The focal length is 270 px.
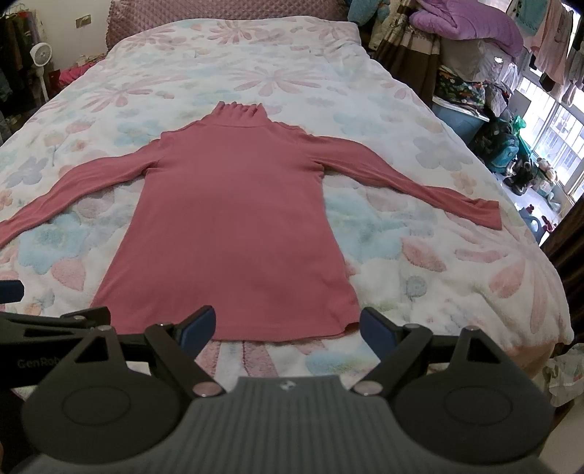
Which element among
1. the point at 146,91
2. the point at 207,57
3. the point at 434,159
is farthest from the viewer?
the point at 207,57

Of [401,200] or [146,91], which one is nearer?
[401,200]

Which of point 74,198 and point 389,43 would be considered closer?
point 74,198

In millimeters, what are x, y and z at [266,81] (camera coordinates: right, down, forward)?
(-88, -635, 920)

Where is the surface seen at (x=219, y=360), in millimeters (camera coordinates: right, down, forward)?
(-88, 146, 318)

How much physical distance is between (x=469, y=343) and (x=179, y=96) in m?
1.015

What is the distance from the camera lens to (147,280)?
36.4cm

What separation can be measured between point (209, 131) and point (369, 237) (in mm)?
469

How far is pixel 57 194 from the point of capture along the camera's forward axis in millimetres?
454

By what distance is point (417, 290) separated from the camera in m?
0.406

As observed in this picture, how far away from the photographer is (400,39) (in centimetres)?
138.6

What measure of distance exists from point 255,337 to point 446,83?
2.031 meters

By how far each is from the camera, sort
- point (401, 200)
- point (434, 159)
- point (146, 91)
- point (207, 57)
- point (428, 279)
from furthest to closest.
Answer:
1. point (207, 57)
2. point (146, 91)
3. point (434, 159)
4. point (401, 200)
5. point (428, 279)

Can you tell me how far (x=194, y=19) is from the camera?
137.9cm

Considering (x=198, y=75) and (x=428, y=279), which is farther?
(x=198, y=75)

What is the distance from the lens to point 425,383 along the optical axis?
5.6cm

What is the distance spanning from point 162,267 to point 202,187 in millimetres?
183

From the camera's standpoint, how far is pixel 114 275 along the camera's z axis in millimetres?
362

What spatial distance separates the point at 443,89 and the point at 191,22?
186.1cm

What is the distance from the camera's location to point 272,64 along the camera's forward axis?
1.076m

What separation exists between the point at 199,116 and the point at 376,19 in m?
1.756

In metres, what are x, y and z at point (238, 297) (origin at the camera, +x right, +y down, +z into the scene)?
(-0.071, 0.072, 0.370)

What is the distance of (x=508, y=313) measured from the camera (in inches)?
13.83
